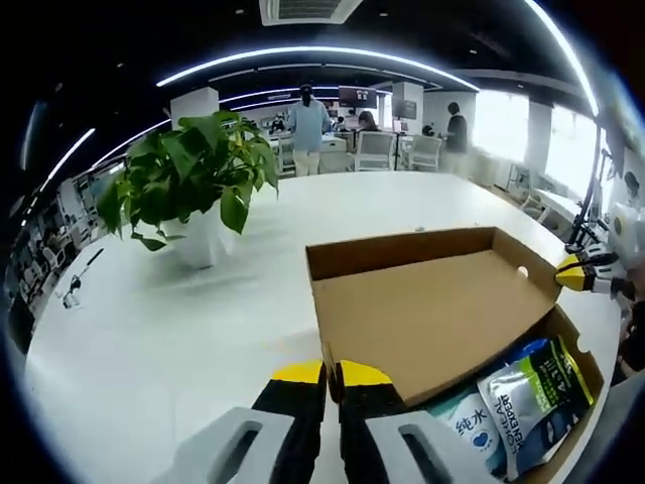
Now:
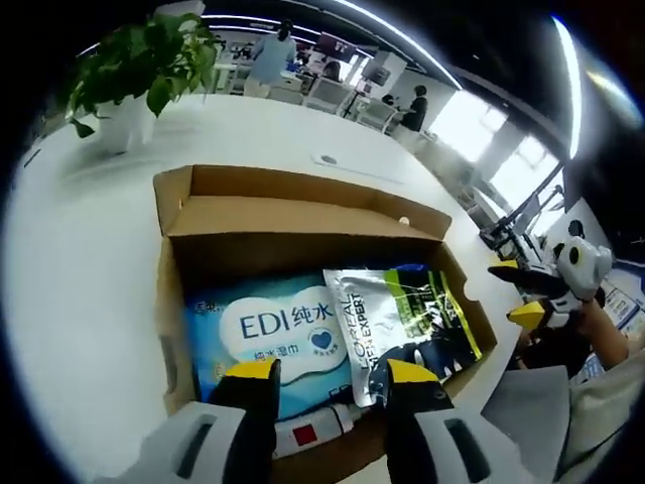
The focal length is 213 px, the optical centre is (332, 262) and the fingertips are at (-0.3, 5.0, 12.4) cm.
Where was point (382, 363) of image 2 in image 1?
[525, 443]
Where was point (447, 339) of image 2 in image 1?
[569, 400]
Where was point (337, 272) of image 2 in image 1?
[487, 378]
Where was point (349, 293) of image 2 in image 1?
[498, 396]
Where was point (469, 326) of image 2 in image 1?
[583, 377]
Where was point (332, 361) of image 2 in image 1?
[488, 453]
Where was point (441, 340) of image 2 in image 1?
[565, 403]
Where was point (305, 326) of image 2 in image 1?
[468, 433]
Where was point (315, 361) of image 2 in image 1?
[477, 457]
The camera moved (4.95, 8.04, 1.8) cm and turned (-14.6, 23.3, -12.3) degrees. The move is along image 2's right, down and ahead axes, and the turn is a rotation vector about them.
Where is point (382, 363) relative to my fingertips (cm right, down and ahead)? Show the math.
Match in image 1: (525, 443)
Lens distortion: too large to triangulate
Estimated depth ≈ 14.2 cm
Right of the camera ≈ 3.7 cm
Down from the camera ≈ 7.4 cm
From the fingertips = (right, down, depth) - fingertips = (3.7, 7.4, 14.2) - (-0.3, 5.0, 12.4) = (4.0, 2.4, 1.8) cm
Between the fingers? no
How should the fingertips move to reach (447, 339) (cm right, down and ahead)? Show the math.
Match in image 1: (569, 400)
Lens distortion: too large to triangulate
Estimated depth ≈ 17.7 cm
Right of the camera ≈ 11.3 cm
Down from the camera ≈ 7.5 cm
From the fingertips = (right, down, depth) - fingertips = (11.3, 7.5, 17.7) - (-0.3, 5.0, 12.4) = (11.6, 2.5, 5.3) cm
Between the fingers? no
